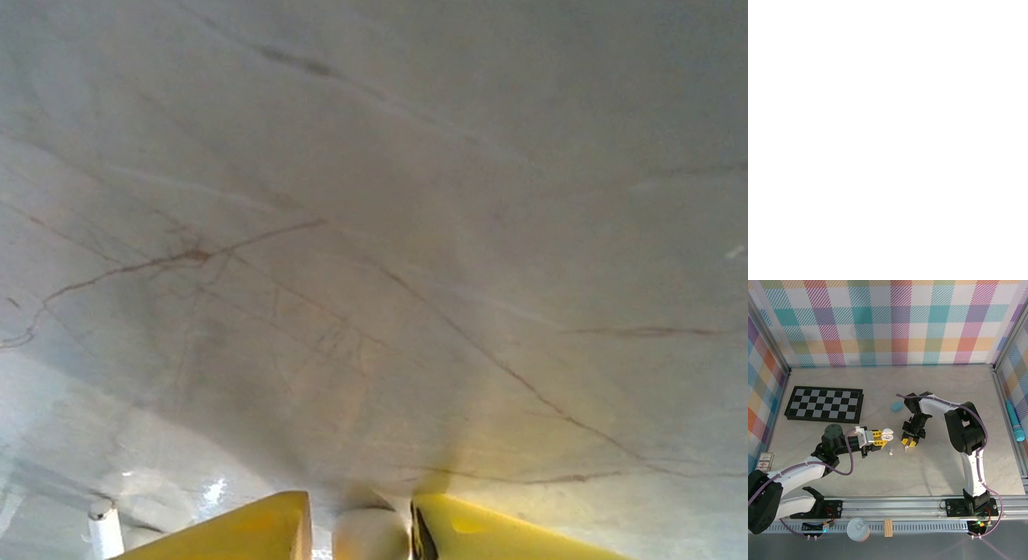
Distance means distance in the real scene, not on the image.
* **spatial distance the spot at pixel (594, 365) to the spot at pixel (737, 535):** 4 centimetres
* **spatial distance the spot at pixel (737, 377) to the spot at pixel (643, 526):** 4 centimetres
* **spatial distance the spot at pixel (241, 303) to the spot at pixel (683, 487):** 6 centimetres
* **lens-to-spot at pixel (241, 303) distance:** 6 centimetres
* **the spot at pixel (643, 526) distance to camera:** 8 centimetres
